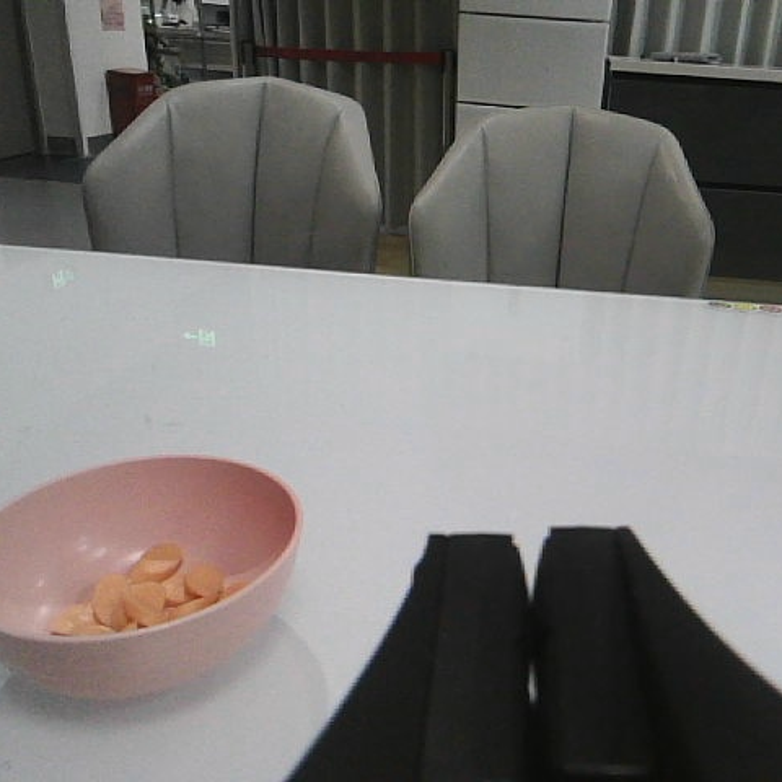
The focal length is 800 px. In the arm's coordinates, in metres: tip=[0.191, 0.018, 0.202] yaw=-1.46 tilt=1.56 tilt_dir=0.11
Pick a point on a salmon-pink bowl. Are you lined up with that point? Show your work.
Salmon-pink bowl: pixel (77, 530)
Spot straight below the gripper: (532, 592)
Gap right in the picture ~ -0.202 m
Gap up in the picture ~ 0.222 m
Picture right, in the arm's axes = (cos(yaw), sin(yaw)) = (cos(-1.46), sin(-1.46)) = (0.111, -0.994)
Picture up, in the arm's axes = (-sin(yaw), cos(yaw)) = (0.994, 0.111)
Move = gap right * picture right + gap up * picture up = -0.202 * (0.111, -0.994) + 0.222 * (0.994, 0.111) = (0.198, 0.225) m
New position = tip + move = (0.191, 0.018) + (0.198, 0.225) = (0.389, 0.243) m
Length of the move = sqrt(0.198**2 + 0.225**2) = 0.300 m
Lined up (within 0.02 m)? 0.300 >= 0.02, so no
